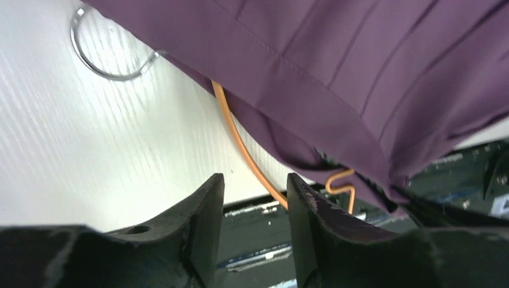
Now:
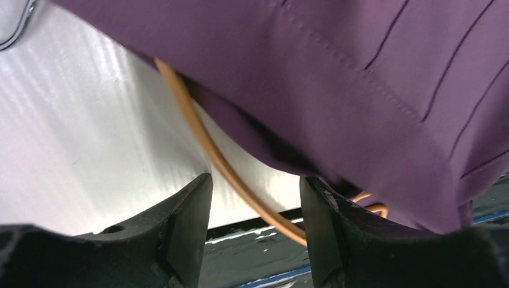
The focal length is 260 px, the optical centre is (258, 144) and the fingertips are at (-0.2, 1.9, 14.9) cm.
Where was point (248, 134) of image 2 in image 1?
[261, 130]
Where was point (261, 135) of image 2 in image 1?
[269, 131]
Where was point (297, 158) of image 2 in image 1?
[292, 145]
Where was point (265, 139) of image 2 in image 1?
[271, 133]
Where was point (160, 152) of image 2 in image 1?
[202, 143]
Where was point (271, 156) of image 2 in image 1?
[274, 149]
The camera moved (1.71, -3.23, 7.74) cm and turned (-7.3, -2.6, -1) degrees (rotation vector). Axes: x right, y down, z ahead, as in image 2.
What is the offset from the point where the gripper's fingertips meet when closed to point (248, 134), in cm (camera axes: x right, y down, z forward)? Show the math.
Same point in image 1: (261, 130)
Lens distortion: small
Corrected for the turn = (261, 130) rotated by (7.3, 2.6, 1) degrees = (274, 96)
Shift in y = 96 - 134 = -38 px
Pixels from centre = 96 - 144 = -48 px
Depth = (focal length * move down - pixels from centre * move ahead) / shift = (260 * (-3.23) - (-48) * 7.74) / (-38) = (-839.8 - (-371.52)) / (-38) = -468.28 / (-38) = 12.3 cm
Right of the camera = (x - centre x) * depth / focal length = (248 - 258) * 12.3 / 260 = -0.5 cm
Down from the camera = (y - centre y) * depth / focal length = (134 - 144) * 12.3 / 260 = -0.5 cm
From the fingertips = (right, down, depth) - fingertips = (-0.5, -0.5, 12.3) - (-0.2, 1.9, 14.9) = (-0.3, -2.4, -2.6) cm
Is that point where the fingertips would close? no
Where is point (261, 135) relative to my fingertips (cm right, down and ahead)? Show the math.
Same point in image 1: (269, 131)
Lens distortion: small
Corrected for the turn = (269, 131) rotated by (7.3, 2.6, 1) degrees = (282, 98)
Shift in y = 98 - 135 = -37 px
Pixels from centre = 98 - 144 = -46 px
Depth = (focal length * move down - pixels from centre * move ahead) / shift = (260 * (-3.23) - (-46) * 7.74) / (-37) = (-839.8 - (-356.04)) / (-37) = -483.76 / (-37) = 13.1 cm
Right of the camera = (x - centre x) * depth / focal length = (261 - 258) * 13.1 / 260 = 0.2 cm
Down from the camera = (y - centre y) * depth / focal length = (135 - 144) * 13.1 / 260 = -0.5 cm
From the fingertips = (right, down, depth) - fingertips = (0.2, -0.5, 13.1) - (-0.2, 1.9, 14.9) = (0.4, -2.4, -1.8) cm
Is that point where the fingertips would close? no
